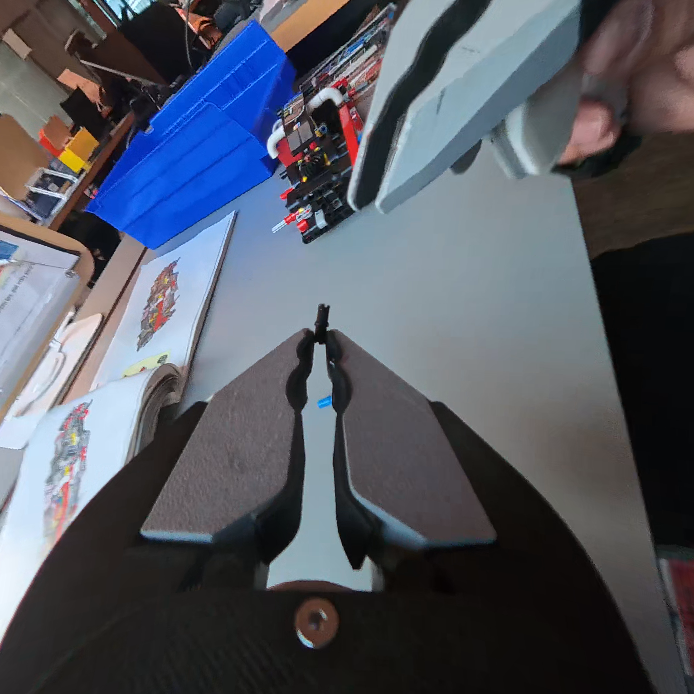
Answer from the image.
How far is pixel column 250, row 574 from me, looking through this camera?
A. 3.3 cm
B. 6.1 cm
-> B. 6.1 cm
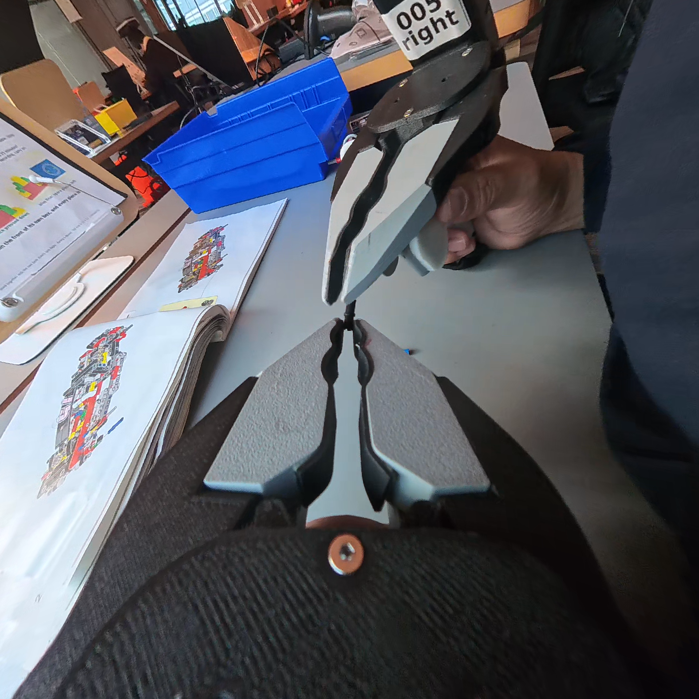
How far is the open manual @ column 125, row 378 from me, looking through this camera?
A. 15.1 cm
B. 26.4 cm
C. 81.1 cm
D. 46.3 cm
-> B. 26.4 cm
